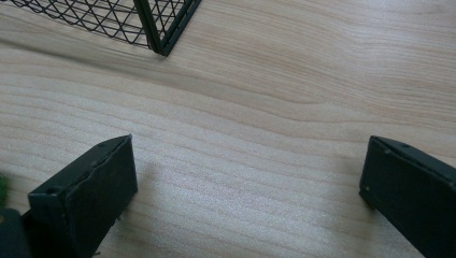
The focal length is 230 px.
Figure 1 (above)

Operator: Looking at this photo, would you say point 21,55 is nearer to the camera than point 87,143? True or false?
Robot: false
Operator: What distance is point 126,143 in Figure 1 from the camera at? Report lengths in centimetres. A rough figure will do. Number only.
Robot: 8
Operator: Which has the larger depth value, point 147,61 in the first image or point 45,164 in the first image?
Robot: point 147,61 in the first image
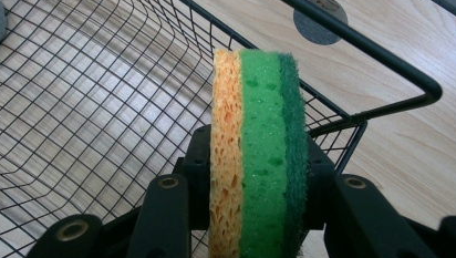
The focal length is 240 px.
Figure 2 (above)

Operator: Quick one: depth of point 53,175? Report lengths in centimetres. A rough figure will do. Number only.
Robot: 16
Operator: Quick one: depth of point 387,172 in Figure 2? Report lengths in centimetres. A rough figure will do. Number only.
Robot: 19
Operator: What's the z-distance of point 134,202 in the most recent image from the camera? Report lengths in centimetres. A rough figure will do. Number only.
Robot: 17
